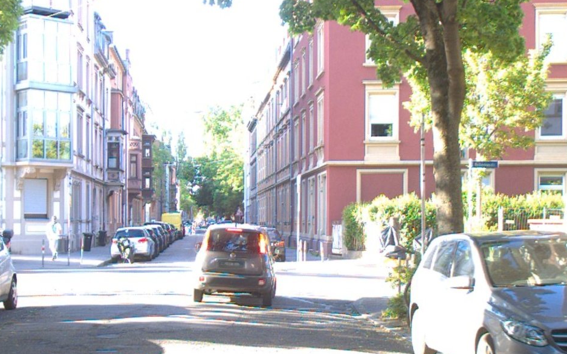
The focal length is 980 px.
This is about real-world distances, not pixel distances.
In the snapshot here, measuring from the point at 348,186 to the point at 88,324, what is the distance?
2839 centimetres

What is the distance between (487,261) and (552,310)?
1.33 meters

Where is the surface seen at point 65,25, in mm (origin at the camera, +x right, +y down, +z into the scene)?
(-10023, -6629, 44830)

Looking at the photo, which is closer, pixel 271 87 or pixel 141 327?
pixel 141 327

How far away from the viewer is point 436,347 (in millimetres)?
12228

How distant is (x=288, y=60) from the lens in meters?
62.5

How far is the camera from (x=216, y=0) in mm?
16900

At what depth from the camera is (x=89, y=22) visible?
56444 mm

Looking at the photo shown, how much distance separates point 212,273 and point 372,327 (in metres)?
3.92

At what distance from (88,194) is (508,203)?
26795mm

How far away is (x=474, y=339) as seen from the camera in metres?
10.5

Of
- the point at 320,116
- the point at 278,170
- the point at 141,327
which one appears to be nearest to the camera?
the point at 141,327

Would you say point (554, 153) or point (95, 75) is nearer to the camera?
point (554, 153)

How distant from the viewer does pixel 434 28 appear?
57.9ft

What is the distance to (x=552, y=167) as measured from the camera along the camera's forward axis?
138 ft

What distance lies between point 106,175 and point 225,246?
4730cm

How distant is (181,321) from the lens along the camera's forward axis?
613 inches

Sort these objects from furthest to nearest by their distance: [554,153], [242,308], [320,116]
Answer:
[320,116], [554,153], [242,308]

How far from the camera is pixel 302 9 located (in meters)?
19.9

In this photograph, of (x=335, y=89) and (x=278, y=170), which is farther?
(x=278, y=170)

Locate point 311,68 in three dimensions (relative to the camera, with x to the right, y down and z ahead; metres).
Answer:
(1.44, -5.29, 50.33)

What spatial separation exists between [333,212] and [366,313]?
79.5 feet

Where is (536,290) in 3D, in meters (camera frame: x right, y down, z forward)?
(2.55, 1.09, 9.90)
